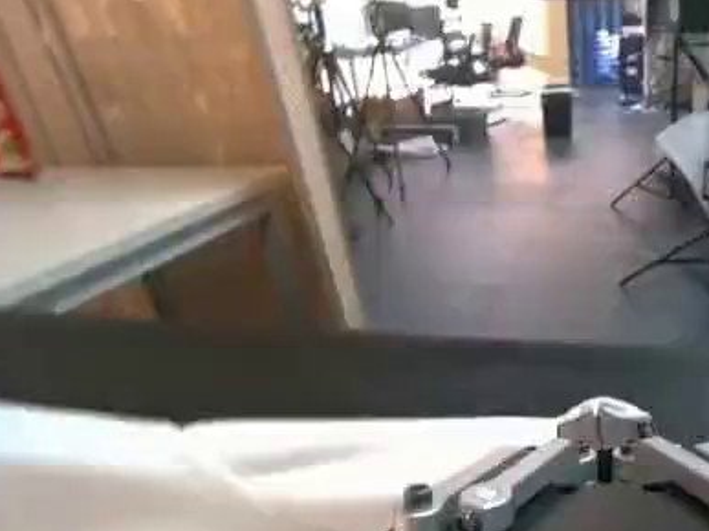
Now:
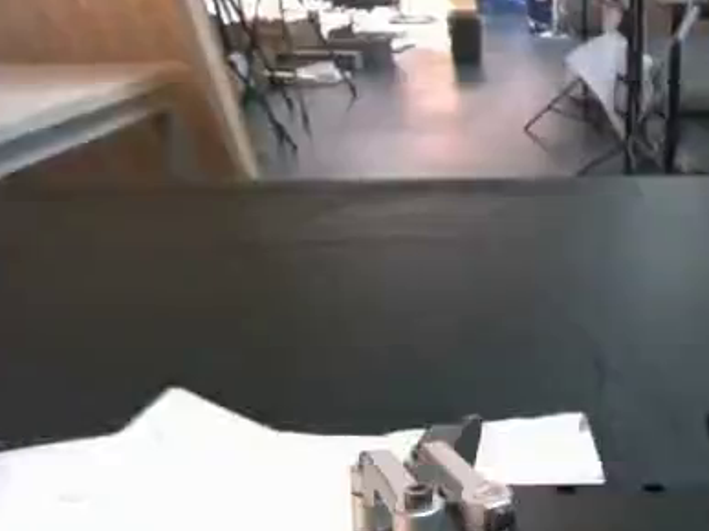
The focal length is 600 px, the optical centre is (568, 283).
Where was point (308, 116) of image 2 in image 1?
[405, 189]
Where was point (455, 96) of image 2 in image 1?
[545, 170]
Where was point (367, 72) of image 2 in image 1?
[462, 146]
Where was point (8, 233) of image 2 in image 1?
[86, 386]
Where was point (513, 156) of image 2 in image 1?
[600, 233]
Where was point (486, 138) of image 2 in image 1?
[572, 214]
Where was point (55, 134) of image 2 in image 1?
[164, 244]
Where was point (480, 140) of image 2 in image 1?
[567, 215]
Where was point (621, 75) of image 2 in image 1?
out of view
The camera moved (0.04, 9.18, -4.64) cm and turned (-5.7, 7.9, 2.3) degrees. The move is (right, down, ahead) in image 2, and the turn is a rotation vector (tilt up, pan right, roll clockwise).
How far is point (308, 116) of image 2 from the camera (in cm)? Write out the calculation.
In image 1: (405, 189)
Lens distortion: small
Without the rotation = (405, 189) rotated by (5.7, -7.9, -2.3) degrees = (302, 129)
Disparity in y = 129 - 116 = 13 px
Pixels from centre = 129 - 283 = -154 px
Depth = (focal length * move down - pixels from centre * move ahead) / disparity = (600 * 9.18 - (-154) * (-4.64)) / 13 = (5508 - 714.56) / 13 = 4793.44 / 13 = 368.7 cm
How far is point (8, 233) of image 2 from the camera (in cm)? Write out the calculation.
In image 1: (86, 386)
Lens distortion: too large to triangulate
Depth by eye ~ 45.9 cm
